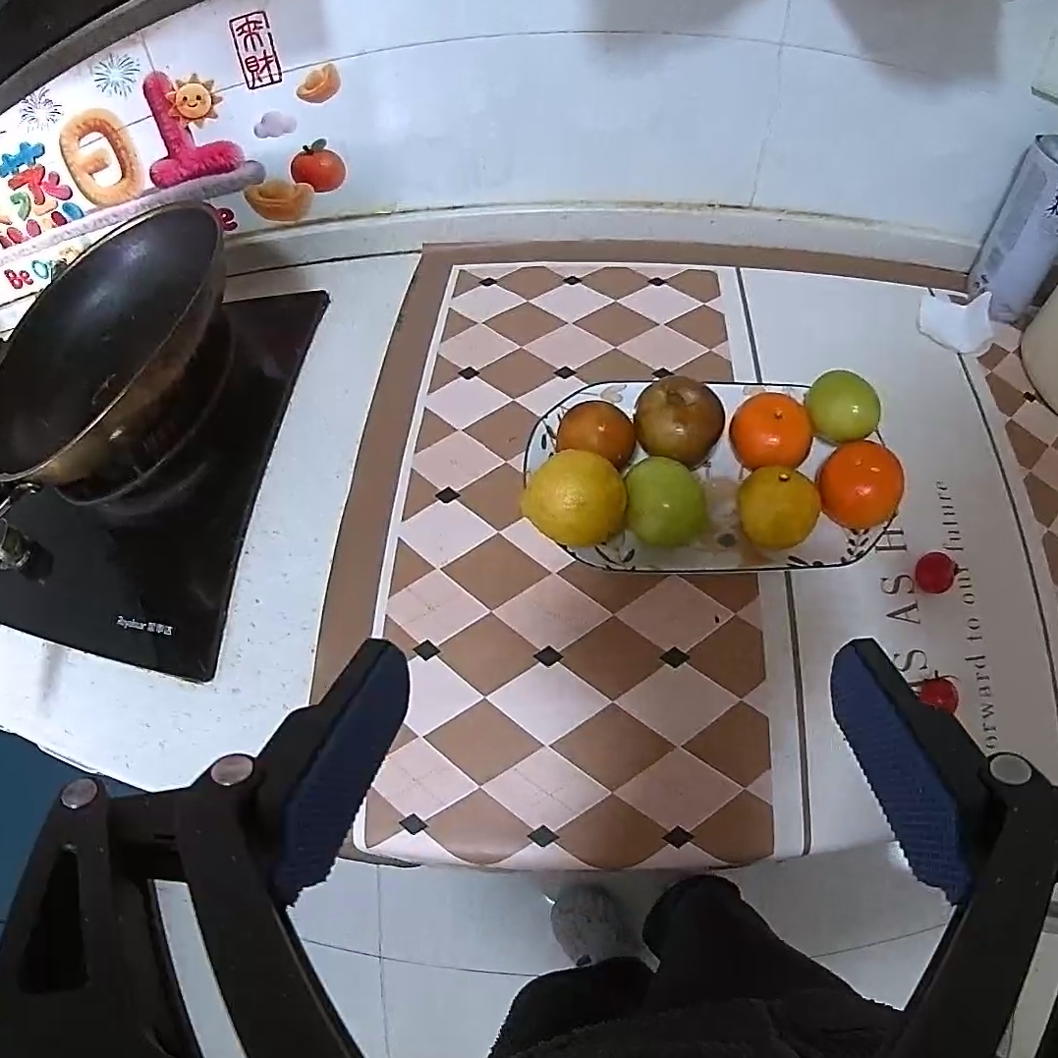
[request] To centre the patterned plate at (722, 546) in a zoomed-in view, which direction should the image itself be dragged, left or right?
[reply] Left.
[request] If this photo were mirrored left to right, would the part of the patterned plate at (722, 546) end up on the right half?
[reply] No.
